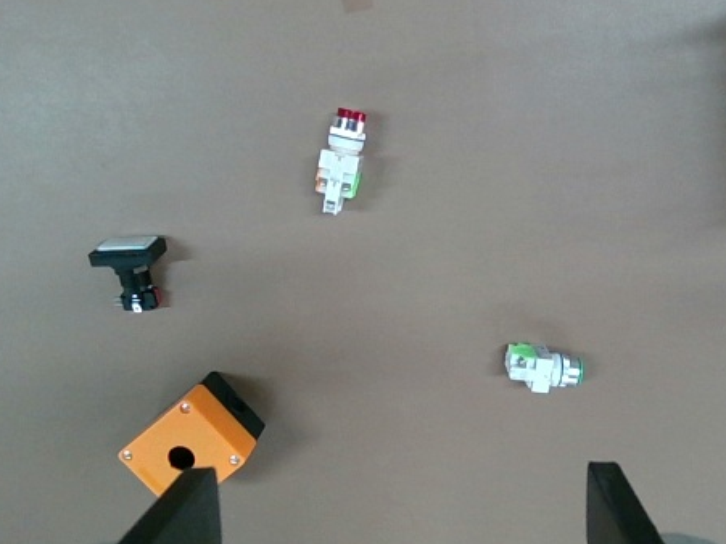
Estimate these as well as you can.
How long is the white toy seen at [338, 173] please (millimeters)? 82
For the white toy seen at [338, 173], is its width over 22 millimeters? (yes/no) yes
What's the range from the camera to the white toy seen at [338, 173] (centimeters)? 48.5
